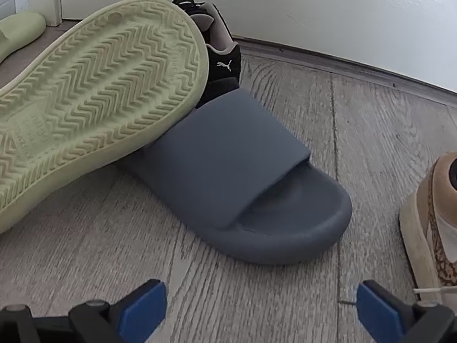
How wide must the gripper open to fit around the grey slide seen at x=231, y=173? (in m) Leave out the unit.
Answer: 0.138
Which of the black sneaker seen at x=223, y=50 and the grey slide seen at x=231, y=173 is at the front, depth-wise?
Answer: grey slide
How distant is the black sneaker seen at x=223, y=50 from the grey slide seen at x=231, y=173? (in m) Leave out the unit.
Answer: 0.196
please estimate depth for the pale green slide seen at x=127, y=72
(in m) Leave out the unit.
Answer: 0.246
